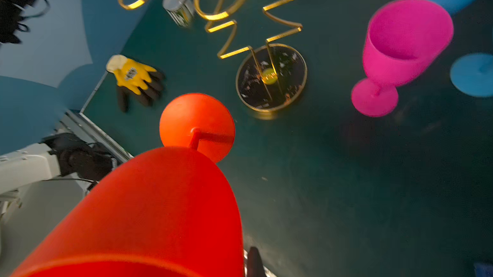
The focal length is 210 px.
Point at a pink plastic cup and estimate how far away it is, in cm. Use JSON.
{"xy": [410, 30], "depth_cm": 28.6}
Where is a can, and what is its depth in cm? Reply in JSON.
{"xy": [178, 7], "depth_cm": 58.3}
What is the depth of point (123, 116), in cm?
62.1
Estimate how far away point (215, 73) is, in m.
0.548
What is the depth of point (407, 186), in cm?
34.5
